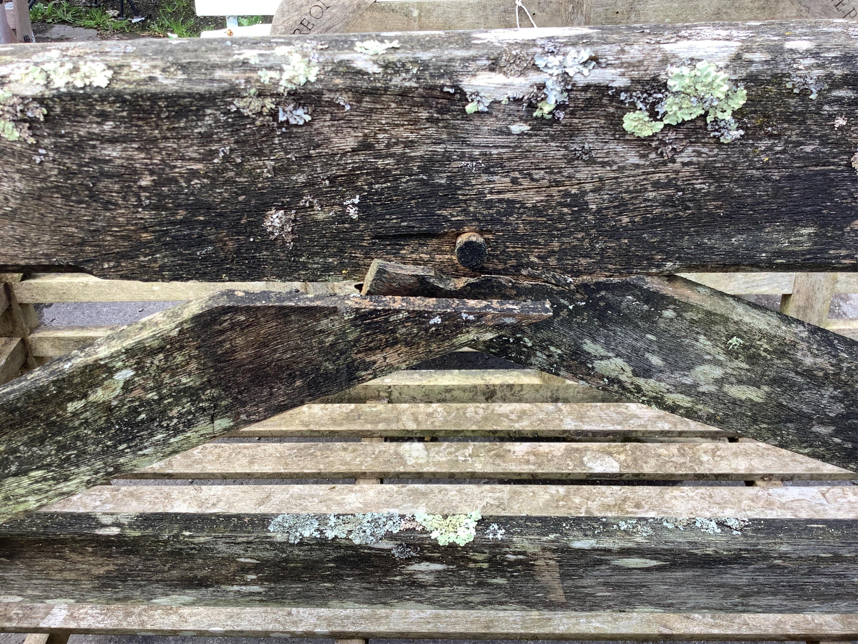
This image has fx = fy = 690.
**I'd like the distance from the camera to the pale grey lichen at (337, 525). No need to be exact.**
around 35 centimeters

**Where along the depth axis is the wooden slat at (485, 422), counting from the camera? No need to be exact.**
around 57 centimeters

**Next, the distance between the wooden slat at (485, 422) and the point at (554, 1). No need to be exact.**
around 33 centimeters

